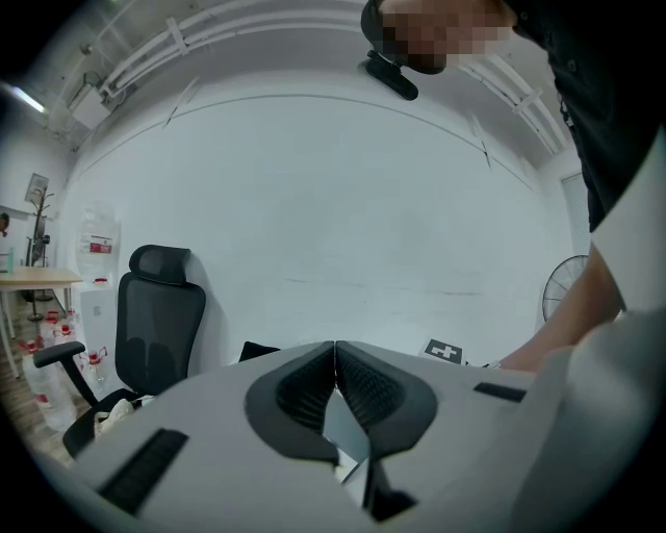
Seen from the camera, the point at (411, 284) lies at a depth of 25.6 inches.
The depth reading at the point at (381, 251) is 25.5 inches.
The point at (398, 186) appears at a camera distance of 26.6 inches.
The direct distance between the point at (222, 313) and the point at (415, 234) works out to 36.6 inches.
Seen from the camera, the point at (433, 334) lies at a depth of 25.3 inches.
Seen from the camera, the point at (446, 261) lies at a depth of 26.7 inches.
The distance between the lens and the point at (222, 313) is 22.7 inches.
